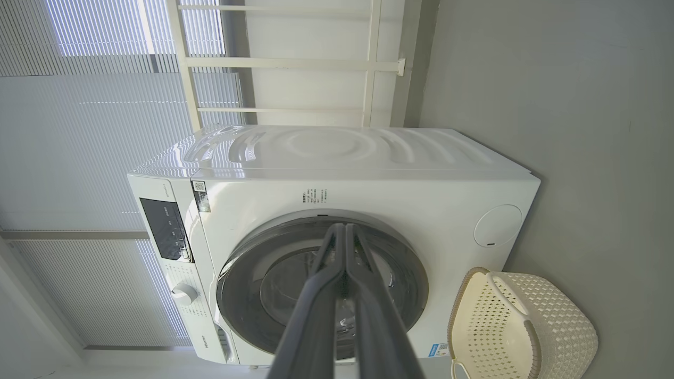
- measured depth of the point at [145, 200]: 18.1 inches.
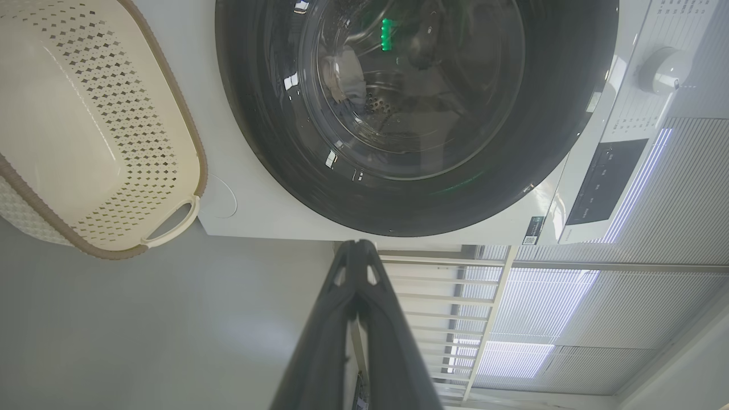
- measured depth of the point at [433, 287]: 60.9 inches.
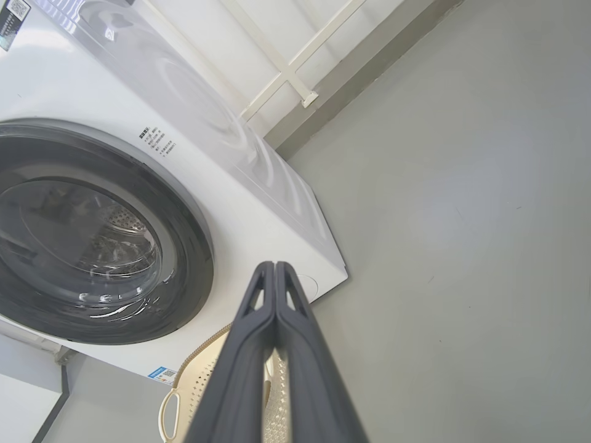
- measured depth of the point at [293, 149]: 44.3 inches.
